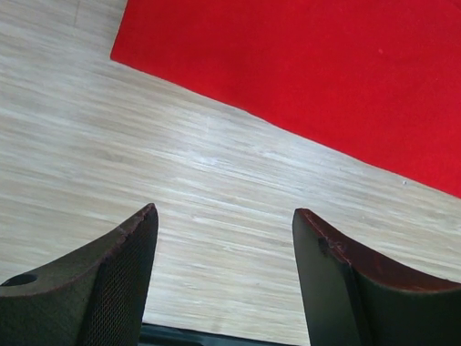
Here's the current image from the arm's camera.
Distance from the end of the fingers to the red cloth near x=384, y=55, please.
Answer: 0.167 m
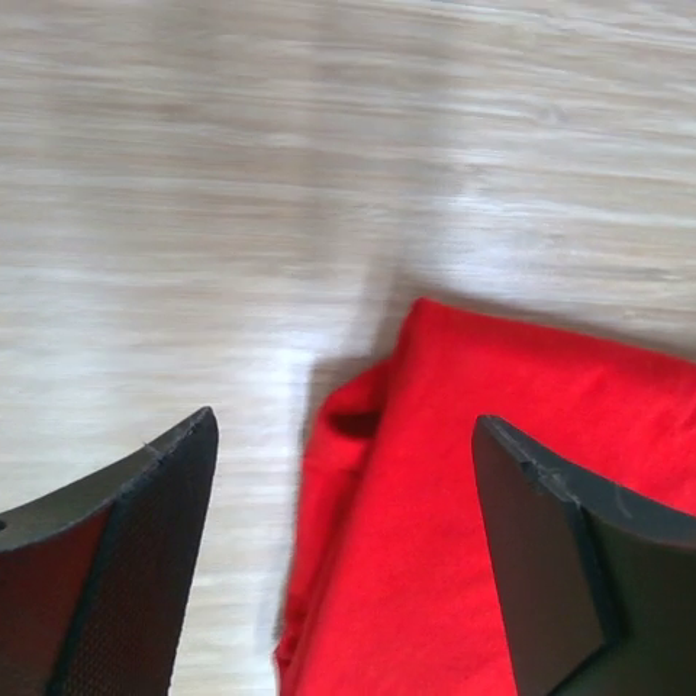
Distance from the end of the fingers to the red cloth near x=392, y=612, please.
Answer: 0.141 m
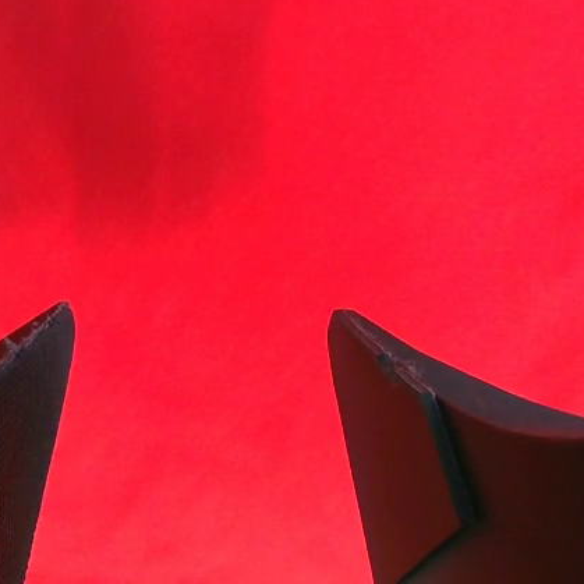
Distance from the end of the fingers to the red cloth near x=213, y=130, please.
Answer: 0.069 m
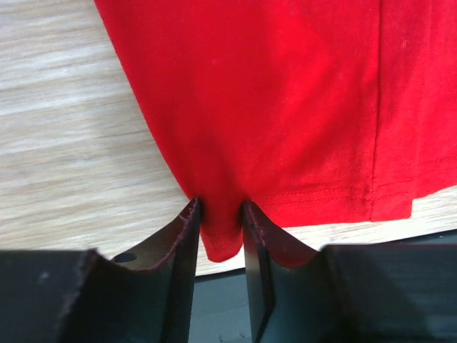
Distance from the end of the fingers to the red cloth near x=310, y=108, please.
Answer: 0.066 m
